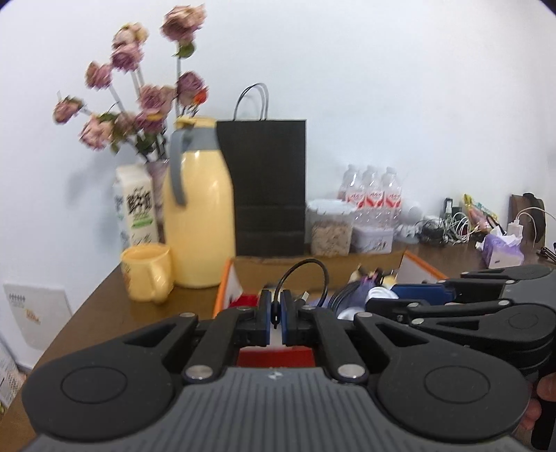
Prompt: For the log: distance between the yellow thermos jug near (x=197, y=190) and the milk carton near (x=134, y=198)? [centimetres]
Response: 17.3 cm

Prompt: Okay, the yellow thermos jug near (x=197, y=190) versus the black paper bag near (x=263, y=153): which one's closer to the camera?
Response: The yellow thermos jug

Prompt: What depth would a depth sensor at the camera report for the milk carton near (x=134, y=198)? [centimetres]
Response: 48.5 cm

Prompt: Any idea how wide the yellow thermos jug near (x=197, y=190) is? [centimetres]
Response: 13.1 cm

